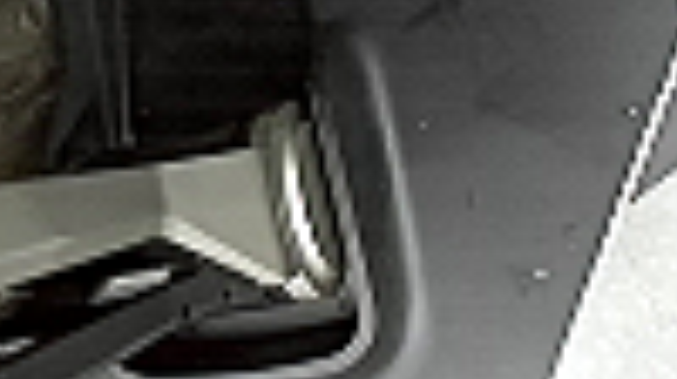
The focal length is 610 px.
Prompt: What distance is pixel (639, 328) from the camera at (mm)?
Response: 677

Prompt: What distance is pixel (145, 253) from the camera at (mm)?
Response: 301

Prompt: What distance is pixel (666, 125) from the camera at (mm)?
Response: 394

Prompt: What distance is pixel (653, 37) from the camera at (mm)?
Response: 355

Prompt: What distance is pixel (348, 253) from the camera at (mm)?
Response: 379

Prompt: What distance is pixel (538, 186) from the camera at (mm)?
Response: 375

